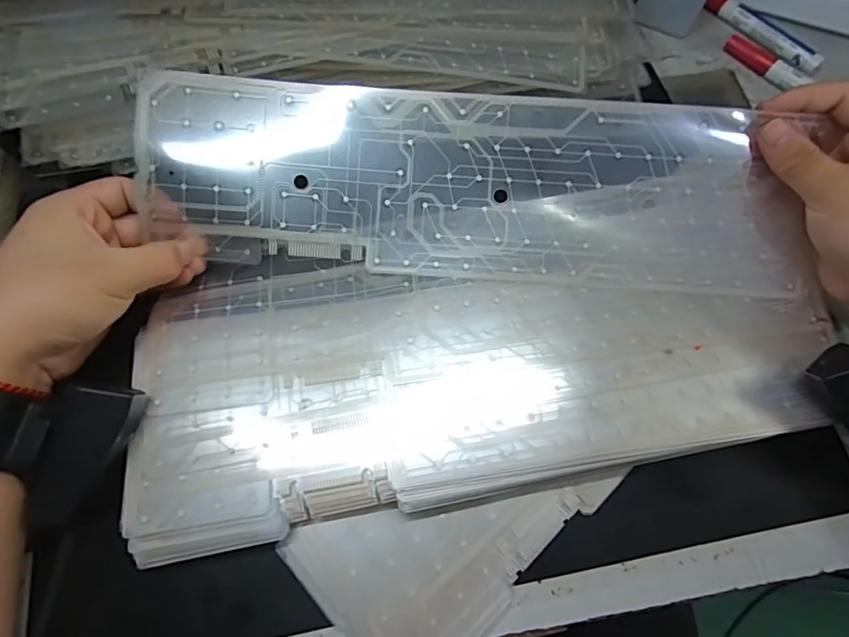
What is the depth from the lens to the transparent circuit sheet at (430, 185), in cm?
29.6
